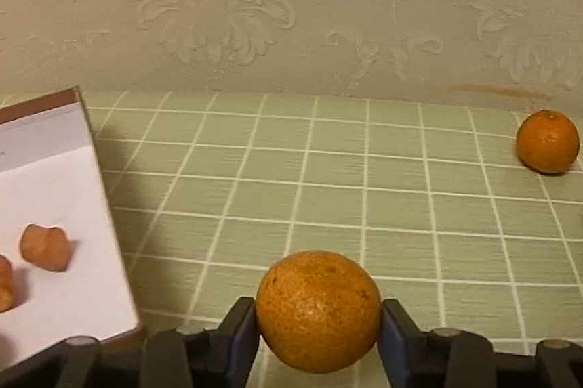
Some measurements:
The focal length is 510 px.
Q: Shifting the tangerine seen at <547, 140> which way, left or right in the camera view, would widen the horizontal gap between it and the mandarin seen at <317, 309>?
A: Right.
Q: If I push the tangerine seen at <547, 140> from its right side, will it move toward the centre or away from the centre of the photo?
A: Toward the centre.
